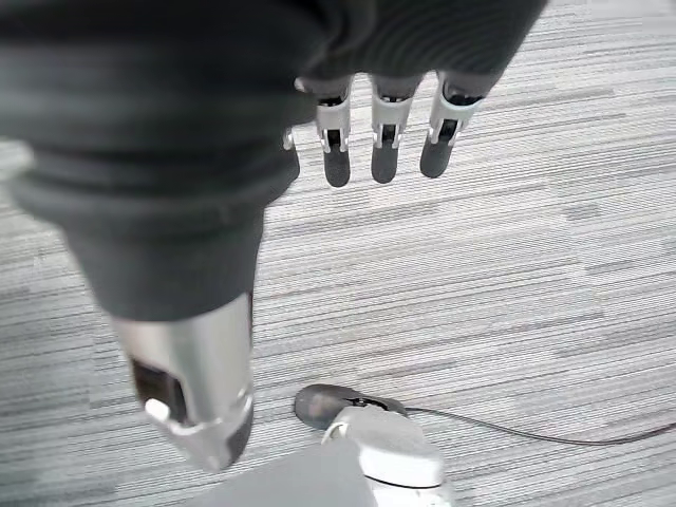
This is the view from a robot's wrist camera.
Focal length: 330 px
[request] Tell me: the surface at <482, 64> or the surface at <639, 323>, which is nearer the camera?
[reply] the surface at <482, 64>
[request] Give the depth of the surface at <305, 348> relative to the camera.
[reply] 0.586 m
[request] Is the gap between the camera and the surface at <525, 451> smaller than 1 m? Answer yes or no.
[reply] yes
[request] Could you estimate how far the surface at <61, 399> is from the camera?
[reply] 0.568 m
[request] Depth of the surface at <550, 446> from the viewer?
[reply] 0.544 m
[request] What's the distance between the surface at <61, 399> and the surface at <482, 64>?
[reply] 0.736 m
[request] How much distance separates the camera from the surface at <495, 483>?
[reply] 0.531 m
